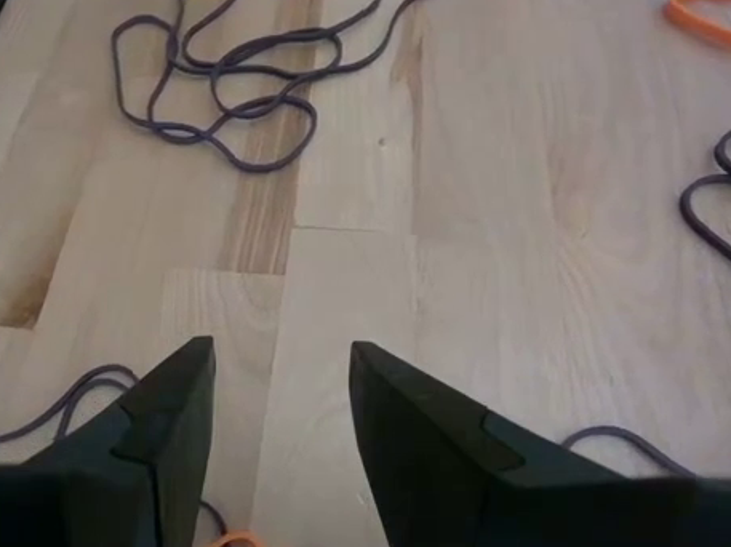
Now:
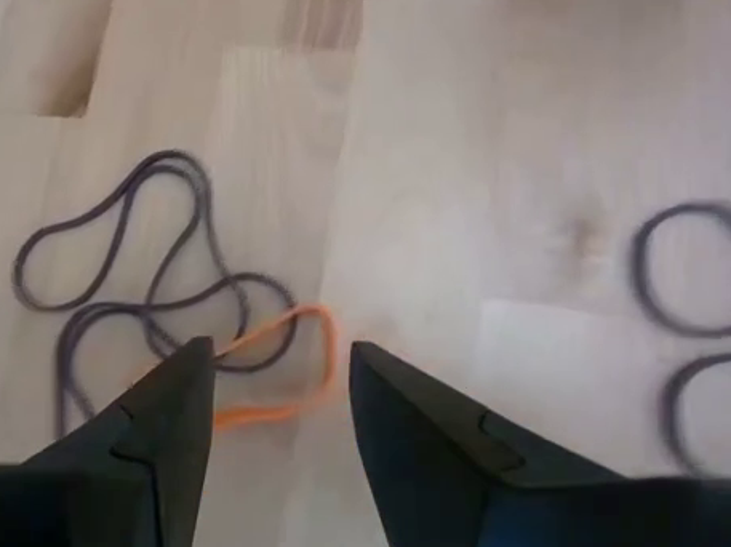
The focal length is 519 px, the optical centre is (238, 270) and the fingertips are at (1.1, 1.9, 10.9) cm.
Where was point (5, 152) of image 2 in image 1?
out of view
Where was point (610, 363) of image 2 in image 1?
out of view
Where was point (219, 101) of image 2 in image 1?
[161, 317]
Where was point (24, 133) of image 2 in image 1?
out of view
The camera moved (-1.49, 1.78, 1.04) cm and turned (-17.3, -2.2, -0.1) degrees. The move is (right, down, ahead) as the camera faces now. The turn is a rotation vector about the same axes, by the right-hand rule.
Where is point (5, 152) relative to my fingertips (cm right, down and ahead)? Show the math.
Same point in image 1: out of view, so can't triangulate
Depth by eye ≈ 19.4 cm
Right of the camera = (x − centre x) × depth / focal length = (5 − 238) × 19.4 / 519 = -8.7 cm
Down from the camera = (y − centre y) × depth / focal length = (152 − 270) × 19.4 / 519 = -4.4 cm
Offset = (right, down, depth) − fingertips = (-8.7, -4.4, 19.4) − (1.1, 1.9, 10.9) = (-9.8, -6.3, 8.5) cm
Would the fingertips close on that exact spot? no
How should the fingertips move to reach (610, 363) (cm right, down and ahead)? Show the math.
Same point in image 1: out of view, so can't triangulate
Depth by eye ≈ 14.3 cm
Right of the camera ≈ 10.4 cm
Down from the camera ≈ 2.6 cm
Offset = (right, down, depth) − fingertips = (10.4, 2.6, 14.3) − (1.1, 1.9, 10.9) = (9.3, 0.7, 3.4) cm
Would the fingertips close on that exact spot? no
